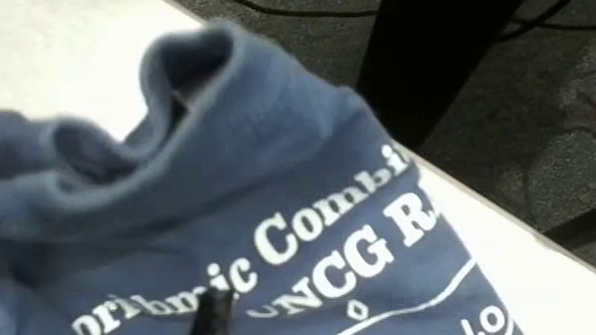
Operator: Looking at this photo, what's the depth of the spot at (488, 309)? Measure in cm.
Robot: About 23.7 centimeters.
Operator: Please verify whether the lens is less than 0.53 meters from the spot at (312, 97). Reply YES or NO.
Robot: YES
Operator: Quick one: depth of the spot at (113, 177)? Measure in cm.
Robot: It's roughly 21.2 centimeters from the lens.
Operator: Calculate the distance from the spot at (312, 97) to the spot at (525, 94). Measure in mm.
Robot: Roughly 875 millimeters.
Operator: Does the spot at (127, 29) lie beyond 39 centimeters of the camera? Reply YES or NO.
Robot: NO
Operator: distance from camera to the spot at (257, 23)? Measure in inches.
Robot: Estimated at 42.8 inches.
